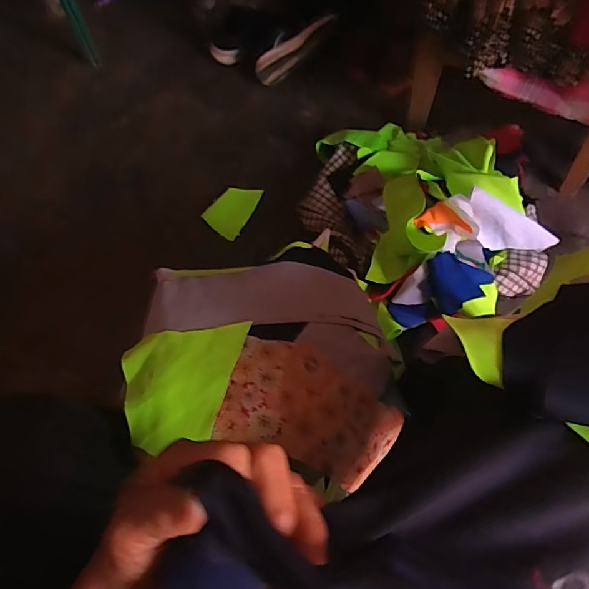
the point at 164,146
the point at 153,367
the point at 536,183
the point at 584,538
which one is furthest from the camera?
the point at 164,146

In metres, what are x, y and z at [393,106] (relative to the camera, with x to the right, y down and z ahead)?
(0.241, -0.459, 1.119)

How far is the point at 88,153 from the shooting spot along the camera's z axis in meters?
1.08

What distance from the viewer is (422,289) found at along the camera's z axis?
807 millimetres

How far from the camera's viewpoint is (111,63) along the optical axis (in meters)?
1.17

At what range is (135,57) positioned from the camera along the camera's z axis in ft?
3.94

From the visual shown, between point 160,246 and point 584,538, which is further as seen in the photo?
point 160,246

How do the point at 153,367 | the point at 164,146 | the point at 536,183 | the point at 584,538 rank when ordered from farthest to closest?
the point at 164,146 → the point at 536,183 → the point at 153,367 → the point at 584,538

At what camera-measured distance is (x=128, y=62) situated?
1.18 meters

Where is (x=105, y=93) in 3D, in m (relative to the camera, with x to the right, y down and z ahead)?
(-0.452, -0.479, 1.096)

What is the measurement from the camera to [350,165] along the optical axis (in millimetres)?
1002

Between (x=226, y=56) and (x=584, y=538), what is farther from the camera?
(x=226, y=56)

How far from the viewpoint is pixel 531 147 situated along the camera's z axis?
1.02 metres

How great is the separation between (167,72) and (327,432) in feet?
3.37

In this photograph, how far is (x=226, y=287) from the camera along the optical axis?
63.3cm

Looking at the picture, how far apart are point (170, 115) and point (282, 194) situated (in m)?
0.33

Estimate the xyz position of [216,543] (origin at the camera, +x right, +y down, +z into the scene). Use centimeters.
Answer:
(-3.4, 10.9, 20.2)

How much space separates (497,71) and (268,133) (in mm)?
523

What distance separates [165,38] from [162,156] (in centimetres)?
40.2

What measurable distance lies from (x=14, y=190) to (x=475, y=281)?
39.24 inches

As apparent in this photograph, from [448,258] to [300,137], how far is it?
52.5 cm

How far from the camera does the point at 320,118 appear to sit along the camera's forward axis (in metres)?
1.13

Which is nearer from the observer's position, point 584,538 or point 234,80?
point 584,538
